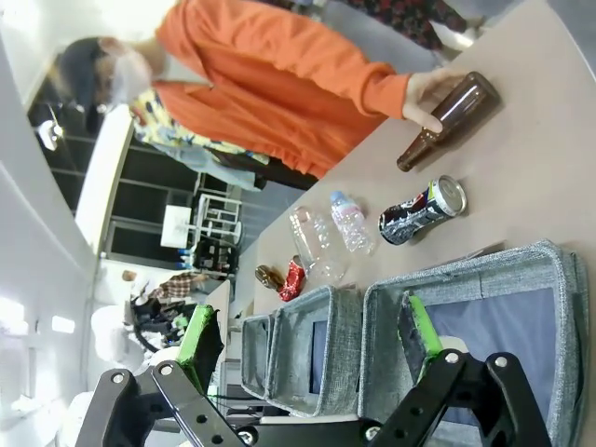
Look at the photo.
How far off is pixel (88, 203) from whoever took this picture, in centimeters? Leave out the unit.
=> 483.6
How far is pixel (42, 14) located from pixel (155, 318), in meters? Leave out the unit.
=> 5.002
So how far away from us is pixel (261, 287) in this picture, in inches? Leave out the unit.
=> 47.1
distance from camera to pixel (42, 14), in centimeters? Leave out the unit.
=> 299.6
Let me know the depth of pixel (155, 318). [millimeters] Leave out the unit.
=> 869
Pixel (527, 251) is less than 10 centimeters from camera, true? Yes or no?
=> no
